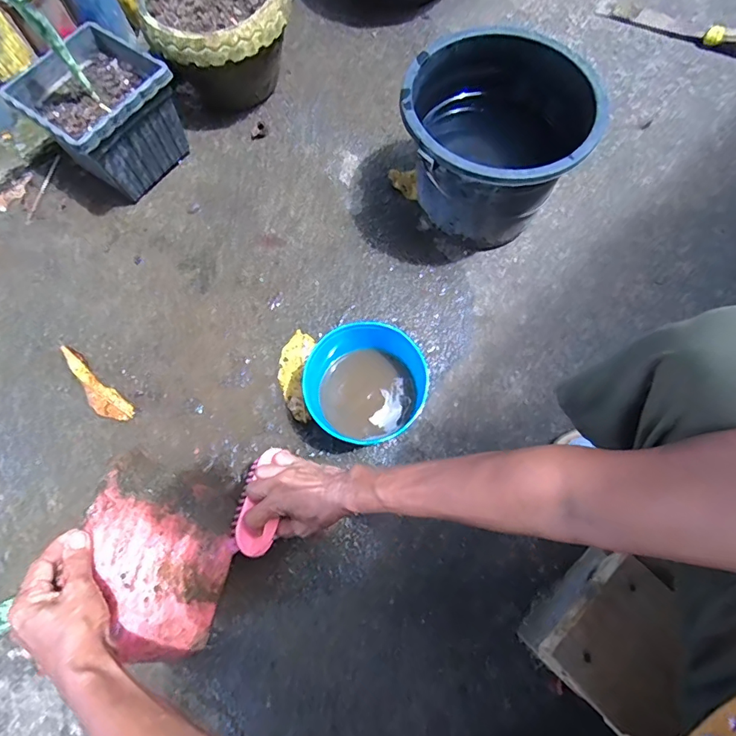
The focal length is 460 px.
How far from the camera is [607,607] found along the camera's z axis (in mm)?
509

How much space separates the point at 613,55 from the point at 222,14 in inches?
29.77

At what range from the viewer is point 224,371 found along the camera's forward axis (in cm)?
73.3

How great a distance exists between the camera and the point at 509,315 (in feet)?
2.469

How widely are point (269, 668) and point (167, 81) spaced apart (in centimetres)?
88.2

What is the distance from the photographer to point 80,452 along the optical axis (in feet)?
2.295

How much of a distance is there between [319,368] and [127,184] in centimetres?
51.4

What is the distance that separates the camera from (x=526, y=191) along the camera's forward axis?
25.09 inches

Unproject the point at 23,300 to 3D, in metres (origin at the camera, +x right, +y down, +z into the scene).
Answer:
(-0.587, -0.115, 0.793)

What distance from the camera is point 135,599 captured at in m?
0.444

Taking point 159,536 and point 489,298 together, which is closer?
point 159,536

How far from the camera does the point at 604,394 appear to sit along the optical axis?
0.385 metres

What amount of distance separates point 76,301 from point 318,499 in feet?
1.965

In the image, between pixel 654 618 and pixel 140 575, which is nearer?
pixel 140 575

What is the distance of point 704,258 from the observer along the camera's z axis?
0.774 m

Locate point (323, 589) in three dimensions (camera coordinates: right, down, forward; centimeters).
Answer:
(-6.1, 30.0, 62.9)

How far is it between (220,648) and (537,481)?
50.5 centimetres

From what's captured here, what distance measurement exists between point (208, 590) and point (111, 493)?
14.0 centimetres

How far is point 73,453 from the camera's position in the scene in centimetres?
70.0

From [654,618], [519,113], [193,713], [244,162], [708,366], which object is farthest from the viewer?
[244,162]

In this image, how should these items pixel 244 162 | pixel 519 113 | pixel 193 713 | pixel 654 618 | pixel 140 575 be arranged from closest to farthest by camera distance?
pixel 140 575
pixel 654 618
pixel 193 713
pixel 519 113
pixel 244 162

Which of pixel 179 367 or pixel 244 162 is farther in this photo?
pixel 244 162

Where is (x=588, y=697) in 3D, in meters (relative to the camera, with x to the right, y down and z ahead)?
(0.236, 0.353, 0.498)
